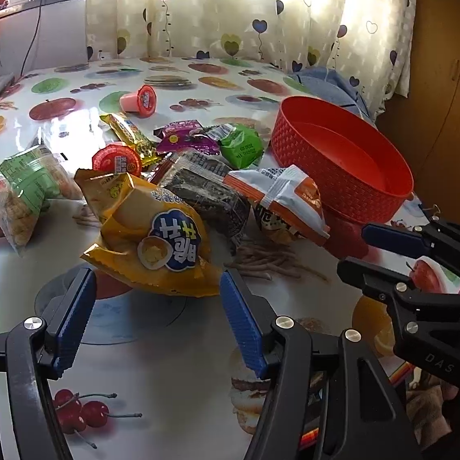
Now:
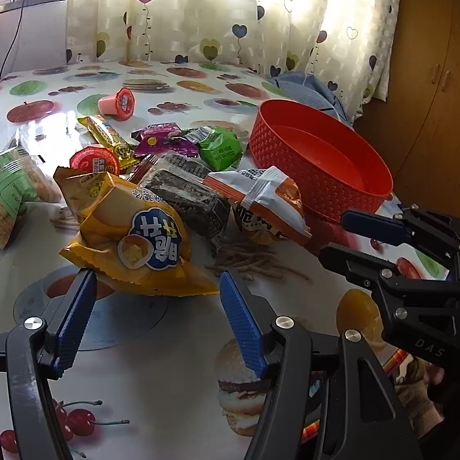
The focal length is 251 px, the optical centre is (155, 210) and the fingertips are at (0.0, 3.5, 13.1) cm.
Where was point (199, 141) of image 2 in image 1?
[221, 138]
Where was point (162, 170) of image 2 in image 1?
[183, 169]
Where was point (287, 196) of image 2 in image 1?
[306, 196]
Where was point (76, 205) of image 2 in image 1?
[96, 207]
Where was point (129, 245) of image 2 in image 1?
[149, 246]
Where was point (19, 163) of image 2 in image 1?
[42, 162]
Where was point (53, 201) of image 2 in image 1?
[75, 198]
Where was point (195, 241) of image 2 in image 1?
[215, 239]
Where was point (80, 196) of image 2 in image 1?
[101, 197]
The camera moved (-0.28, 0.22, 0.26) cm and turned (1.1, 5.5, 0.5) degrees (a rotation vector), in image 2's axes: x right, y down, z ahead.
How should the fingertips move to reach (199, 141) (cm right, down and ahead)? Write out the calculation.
Match in image 1: (221, 138)
Lens distortion: small
Corrected for the turn = (221, 138) rotated by (-1.1, -5.5, -0.5) degrees = (195, 144)
Disparity in x = 195 - 199 = -4 px, too small to triangulate
Depth by eye: about 26.3 cm
Right of the camera: about 4.8 cm
Down from the camera: about -7.5 cm
Offset = (right, down, depth) - fingertips = (4.8, -7.5, 26.3) - (0.0, 3.5, 13.1) = (4.8, -11.0, 13.2) cm
Would the fingertips close on that exact spot? no
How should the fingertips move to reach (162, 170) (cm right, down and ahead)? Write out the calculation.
Match in image 1: (183, 169)
Lens distortion: small
Corrected for the turn = (183, 169) rotated by (-1.1, -5.5, -0.5) degrees = (158, 174)
Disparity in x = 158 - 162 = -4 px, too small to triangulate
Depth by eye: about 19.9 cm
Right of the camera = (x - centre x) * depth / focal length = (162 - 155) * 19.9 / 251 = 0.6 cm
Down from the camera = (y - centre y) * depth / focal length = (170 - 210) * 19.9 / 251 = -3.2 cm
Offset = (right, down, depth) - fingertips = (0.6, -3.2, 19.9) - (0.0, 3.5, 13.1) = (0.6, -6.7, 6.8) cm
Would the fingertips close on that exact spot? no
